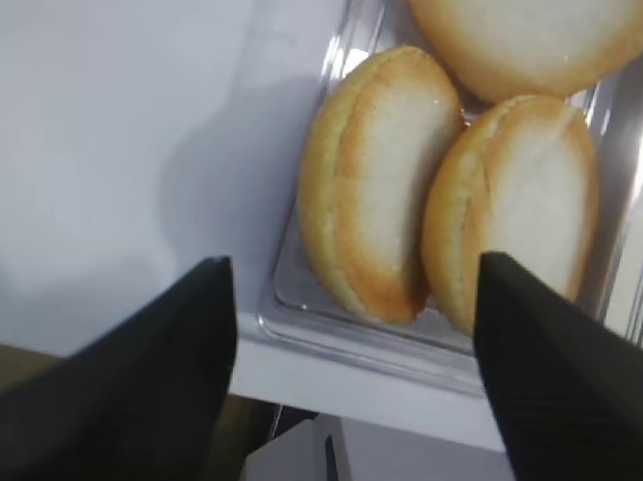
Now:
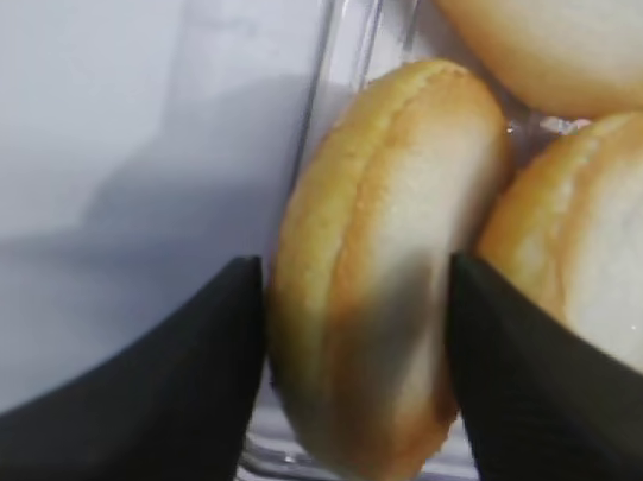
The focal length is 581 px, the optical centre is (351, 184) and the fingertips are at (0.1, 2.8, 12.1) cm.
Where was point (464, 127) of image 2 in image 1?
[428, 91]
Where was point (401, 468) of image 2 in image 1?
[392, 310]
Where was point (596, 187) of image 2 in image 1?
[514, 131]
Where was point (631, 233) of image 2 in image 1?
[542, 171]
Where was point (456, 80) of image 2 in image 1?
[423, 59]
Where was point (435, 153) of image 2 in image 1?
[408, 99]
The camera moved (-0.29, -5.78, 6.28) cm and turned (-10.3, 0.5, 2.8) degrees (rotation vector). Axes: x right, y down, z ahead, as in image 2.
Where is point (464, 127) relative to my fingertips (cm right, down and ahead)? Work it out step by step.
Match in image 1: (428, 91)
Lens distortion: small
Without the rotation = (428, 91) rotated by (10.3, -0.5, -2.8) degrees = (419, -24)
Disparity in y = -24 - 127 = -151 px
Pixels from centre = -24 - 184 = -208 px
Depth = (focal length · move down - pixels from centre · move ahead) / disparity = (581 · (-5.78) - (-208) · 6.28) / (-151) = (-3358.18 - (-1306.24)) / (-151) = -2051.94 / (-151) = 13.6 cm
Right of the camera = (x - centre x) · depth / focal length = (464 - 351) · 13.6 / 581 = 2.6 cm
Down from the camera = (y - centre y) · depth / focal length = (127 - 184) · 13.6 / 581 = -1.3 cm
From the fingertips = (right, down, depth) - fingertips = (2.6, -1.3, 13.6) - (0.1, 2.8, 12.1) = (2.5, -4.1, 1.5) cm
If I closed now, would that point be between the fingertips? no
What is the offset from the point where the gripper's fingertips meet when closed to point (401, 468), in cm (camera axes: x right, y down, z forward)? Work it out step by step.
Match in image 1: (392, 310)
Lens distortion: small
Without the rotation = (392, 310) rotated by (10.3, -0.5, -2.8) degrees = (390, 202)
Disparity in y = 202 - 468 = -266 px
Pixels from centre = 202 - 184 = 18 px
Depth = (focal length · move down - pixels from centre · move ahead) / disparity = (581 · (-5.78) - 18 · 6.28) / (-266) = (-3358.18 - 113.04) / (-266) = -3471.22 / (-266) = 13.0 cm
Right of the camera = (x - centre x) · depth / focal length = (401 - 351) · 13.0 / 581 = 1.1 cm
Down from the camera = (y - centre y) · depth / focal length = (468 - 184) · 13.0 / 581 = 6.4 cm
From the fingertips = (right, down, depth) - fingertips = (1.1, 6.4, 13.0) - (0.1, 2.8, 12.1) = (1.0, 3.6, 0.9) cm
If I closed now, would that point be between the fingertips? no
